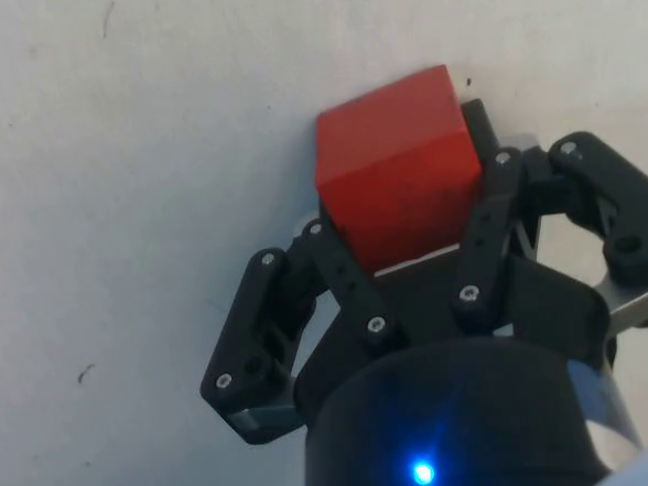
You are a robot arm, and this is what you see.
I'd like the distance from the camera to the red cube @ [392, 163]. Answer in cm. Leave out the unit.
20.8
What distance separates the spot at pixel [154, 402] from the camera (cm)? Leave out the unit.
33.9
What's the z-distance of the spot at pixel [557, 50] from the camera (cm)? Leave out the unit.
24.3
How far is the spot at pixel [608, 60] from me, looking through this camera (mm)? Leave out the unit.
246
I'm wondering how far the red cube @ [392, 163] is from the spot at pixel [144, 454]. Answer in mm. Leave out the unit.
238
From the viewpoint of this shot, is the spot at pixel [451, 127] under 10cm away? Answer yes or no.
no
